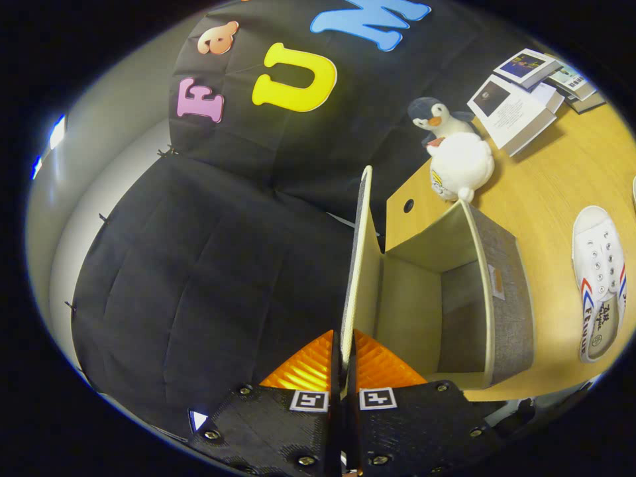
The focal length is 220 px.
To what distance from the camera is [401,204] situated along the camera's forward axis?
0.807 meters

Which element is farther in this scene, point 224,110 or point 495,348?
point 224,110

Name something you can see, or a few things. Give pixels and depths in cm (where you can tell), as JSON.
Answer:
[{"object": "plush penguin", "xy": [443, 118], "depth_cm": 38.8}, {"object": "black cloth wall", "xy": [211, 265], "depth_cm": 84.7}, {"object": "grey fabric box", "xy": [505, 291], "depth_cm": 17.1}, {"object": "white plush toy", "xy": [463, 165], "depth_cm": 36.4}, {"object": "wooden table", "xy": [555, 192]}]

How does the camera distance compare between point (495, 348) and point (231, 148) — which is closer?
point (495, 348)

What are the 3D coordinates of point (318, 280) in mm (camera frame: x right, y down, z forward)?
(2, 222, 986)

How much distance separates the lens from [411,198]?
29.29 inches

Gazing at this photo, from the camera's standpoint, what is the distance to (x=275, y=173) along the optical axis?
1.013 m

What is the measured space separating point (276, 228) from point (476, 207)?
83.5 centimetres

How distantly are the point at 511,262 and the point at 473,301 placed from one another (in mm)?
142

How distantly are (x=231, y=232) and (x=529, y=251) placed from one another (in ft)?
3.370

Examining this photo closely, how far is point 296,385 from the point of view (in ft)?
0.238

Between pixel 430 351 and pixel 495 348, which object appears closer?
pixel 495 348

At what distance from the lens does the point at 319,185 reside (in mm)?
1031

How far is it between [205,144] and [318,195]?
2.238 ft

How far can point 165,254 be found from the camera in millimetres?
784

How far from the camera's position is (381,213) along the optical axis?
3.583ft

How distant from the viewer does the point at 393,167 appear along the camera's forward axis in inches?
32.40

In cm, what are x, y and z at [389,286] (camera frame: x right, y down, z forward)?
(12.3, 9.6, 35.6)
